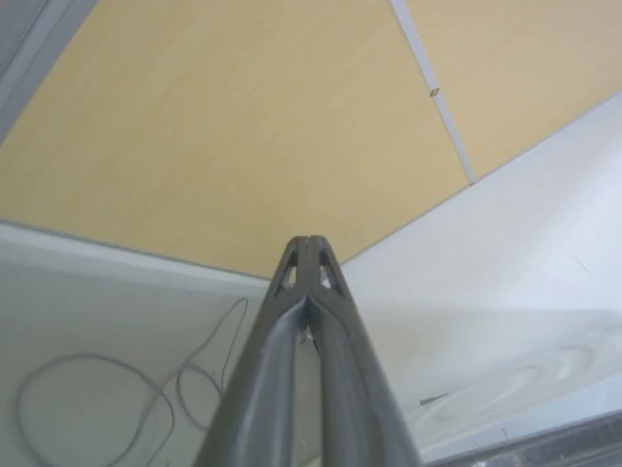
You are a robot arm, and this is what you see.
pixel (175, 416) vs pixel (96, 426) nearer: Pixel (96, 426)
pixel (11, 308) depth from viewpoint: 59 cm
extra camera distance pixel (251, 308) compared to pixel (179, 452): 44 cm
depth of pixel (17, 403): 51 cm
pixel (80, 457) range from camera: 52 cm
